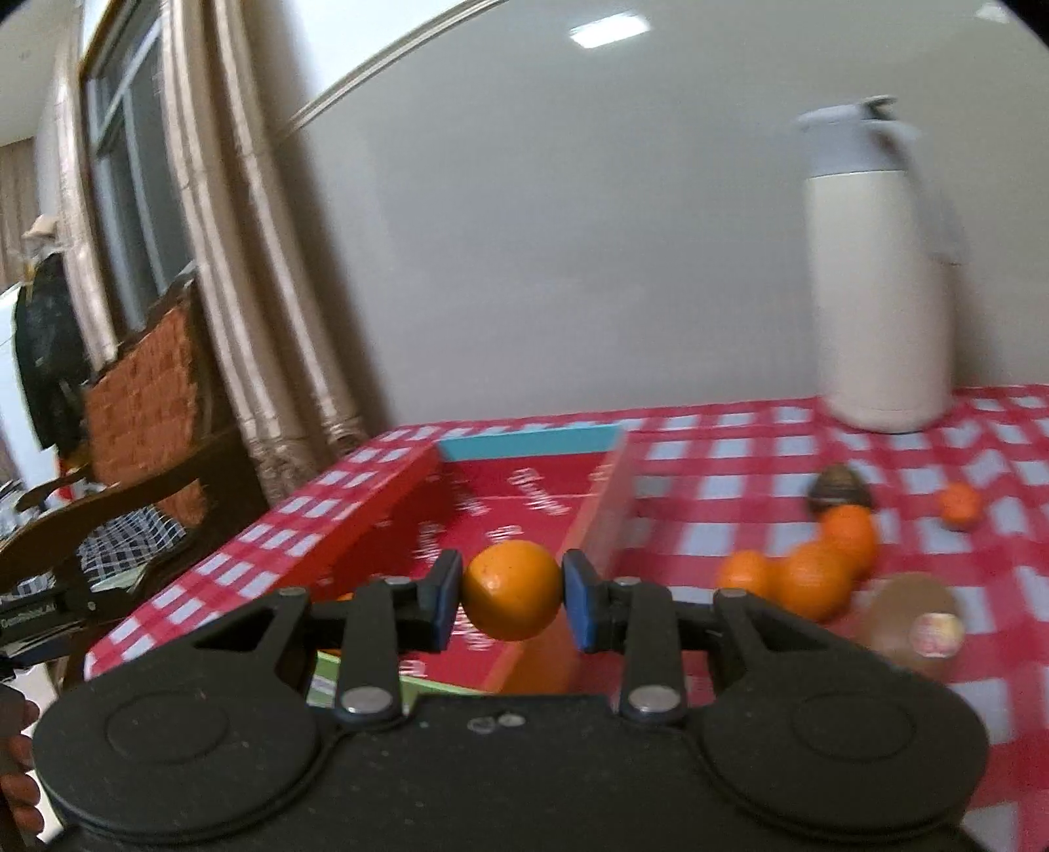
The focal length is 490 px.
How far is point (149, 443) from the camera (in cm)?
97.2
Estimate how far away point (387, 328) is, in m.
0.685
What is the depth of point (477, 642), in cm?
24.7
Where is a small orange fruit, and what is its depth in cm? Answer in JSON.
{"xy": [511, 584], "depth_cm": 11.5}
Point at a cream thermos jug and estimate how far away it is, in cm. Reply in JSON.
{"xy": [883, 244], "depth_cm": 24.6}
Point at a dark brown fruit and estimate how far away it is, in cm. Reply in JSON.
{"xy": [839, 486], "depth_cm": 23.7}
